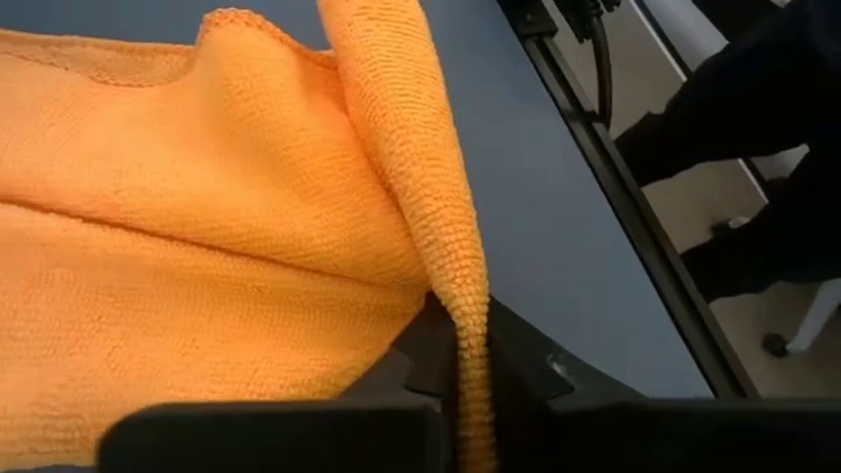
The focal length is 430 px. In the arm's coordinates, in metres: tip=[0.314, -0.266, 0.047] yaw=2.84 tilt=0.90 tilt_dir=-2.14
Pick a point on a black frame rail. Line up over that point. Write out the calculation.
Black frame rail: pixel (618, 171)
Where the gripper would land: (417, 351)
Offset right in the image ≈ 0.096 m
Offset up in the image ≈ 0.091 m
Image right, in the arm's axes = (cos(yaw), sin(yaw)) = (cos(2.84), sin(2.84)) = (-0.955, 0.297)
Image up, in the arm's axes = (-sin(yaw), cos(yaw)) = (-0.297, -0.955)
Move = offset right × image right + offset up × image up = 0.096 × (-0.955, 0.297) + 0.091 × (-0.297, -0.955) = (-0.119, -0.058) m
Goal = tip + move = (0.314, -0.266) + (-0.119, -0.058) = (0.195, -0.324) m
Length of the move = √((-0.119)² + (-0.058)²) = 0.132 m
Lined up before the move (within 0.02 m)? 0.132 ≥ 0.02, so no
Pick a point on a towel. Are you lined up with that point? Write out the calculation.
Towel: pixel (452, 309)
Where the gripper would land: (417, 351)
Offset right in the image ≈ -0.009 m (measured parallel to the ground, though from here the point appears right of the landing spot)
Offset up in the image ≈ -0.006 m (measured parallel to the ground, though from here the point appears above the landing spot)
Image right, in the arm's axes = (cos(yaw), sin(yaw)) = (cos(2.84), sin(2.84)) = (-0.955, 0.297)
Image up, in the arm's axes = (-sin(yaw), cos(yaw)) = (-0.297, -0.955)
Move = offset right × image right + offset up × image up = -0.009 × (-0.955, 0.297) + (-0.006) × (-0.297, -0.955) = (0.010, 0.003) m
Goal = tip + move = (0.314, -0.266) + (0.010, 0.003) = (0.324, -0.263) m
Length of the move = √(0.010² + 0.003²) = 0.010 m
Lined up (within 0.02 m)? 0.010 < 0.02, so yes
